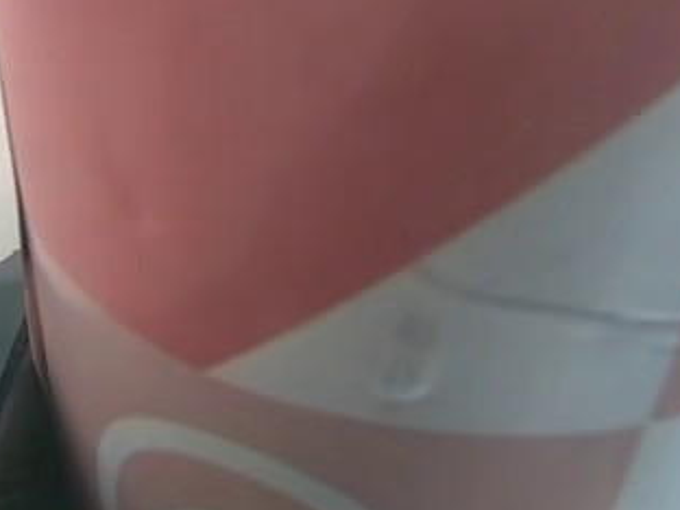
Give an estimate of the distance between the point at [572, 317] and the point at [410, 332]. Report lengths in m. Digits only.
0.009
From the point at [11, 415], how far is the point at [35, 421], in m? Digits only.
0.003
i need the depth for the point at [35, 421]
Report lengths in m. Digits only.
0.064
Could you tell me how far apart the point at [83, 506] and the point at [301, 474] really are, in m? Digits only.
0.021
Estimate the distance from the camera to the point at [295, 465]. Report lengths in m. Digits only.
0.054
The point at [11, 415] — depth, in m? Digits only.
0.061
Report the depth value at the point at [83, 506]. Report lengths in m. Digits only.
0.066
How far does the point at [301, 474] lie from the point of view of this shot, in m? Digits only.
0.055
